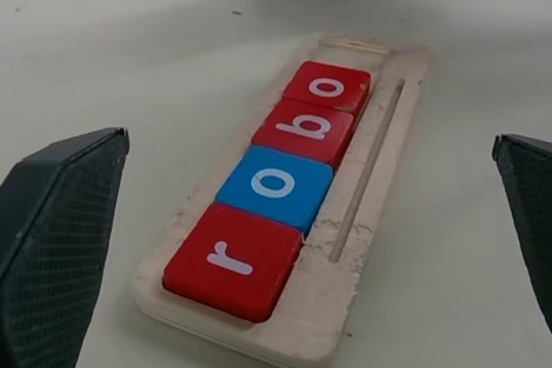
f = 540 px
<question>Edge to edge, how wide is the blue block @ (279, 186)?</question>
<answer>3.1 cm</answer>
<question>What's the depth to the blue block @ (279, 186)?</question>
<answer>16.8 cm</answer>
